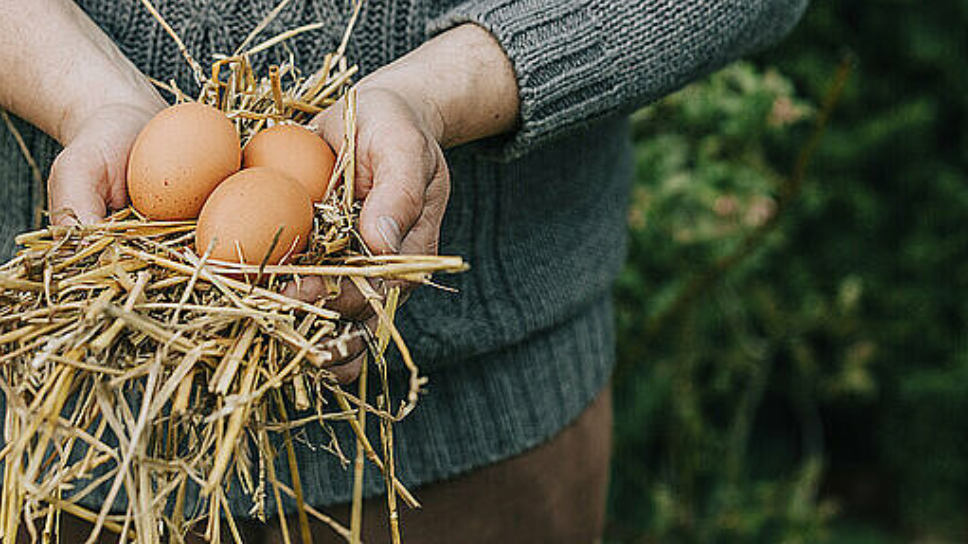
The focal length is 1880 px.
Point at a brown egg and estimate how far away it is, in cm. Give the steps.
Position in the image: (180, 160)
Edge pixels: (139, 209), (220, 112)
Apparent span = sqrt((220 - 139)^2 + (209 - 112)^2) = 126 px
Real span ≈ 5.6 cm
Distance = focal length * real span / apparent span = 1880 * 5.6 / 126 = 83.6 cm
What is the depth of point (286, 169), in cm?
84.0
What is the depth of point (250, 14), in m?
0.930
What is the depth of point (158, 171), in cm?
82.2
